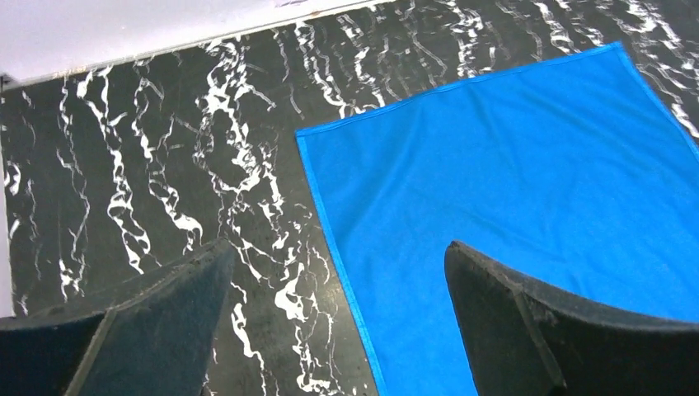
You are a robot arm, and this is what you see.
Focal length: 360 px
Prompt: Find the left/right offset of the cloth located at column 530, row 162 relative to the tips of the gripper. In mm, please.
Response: Roughly 228 millimeters right for the cloth.

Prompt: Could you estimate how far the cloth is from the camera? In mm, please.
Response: 427 millimeters, roughly.

